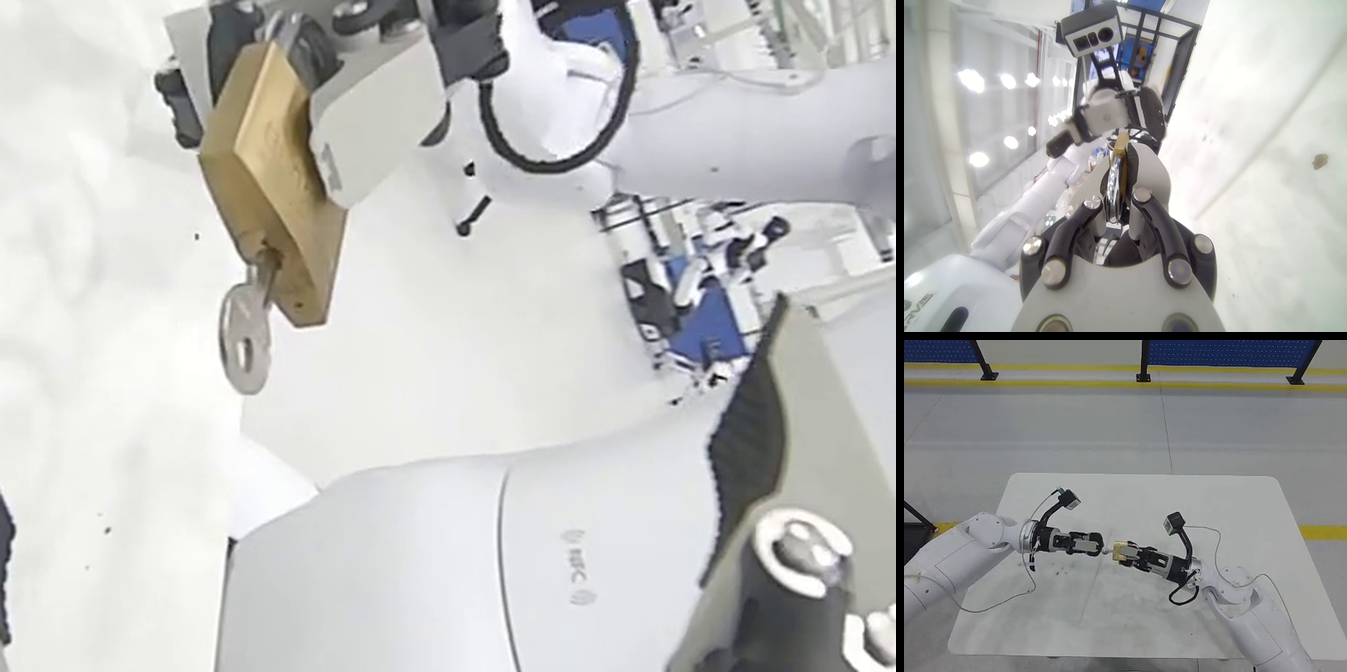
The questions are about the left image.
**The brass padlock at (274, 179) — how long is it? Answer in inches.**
About 2.0 in.

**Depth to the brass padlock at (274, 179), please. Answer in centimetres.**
About 14.6 cm.

